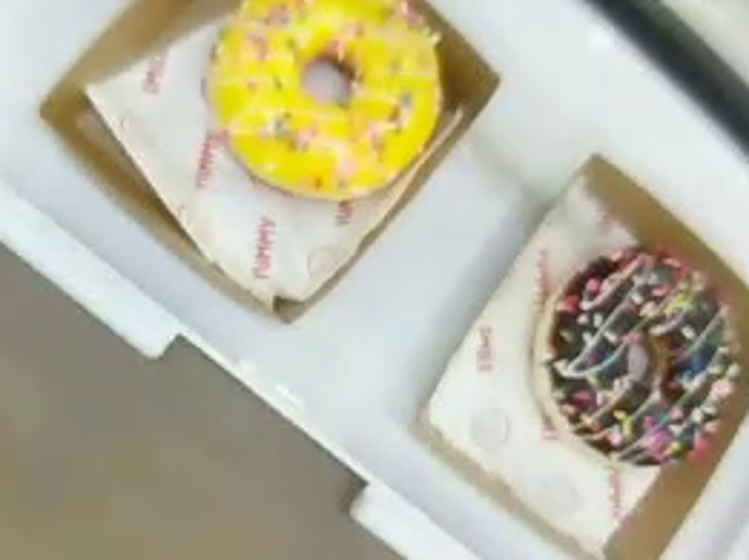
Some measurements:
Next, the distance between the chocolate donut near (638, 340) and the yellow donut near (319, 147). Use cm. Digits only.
15.7
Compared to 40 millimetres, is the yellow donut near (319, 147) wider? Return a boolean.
true
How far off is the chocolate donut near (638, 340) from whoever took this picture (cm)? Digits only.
41.9
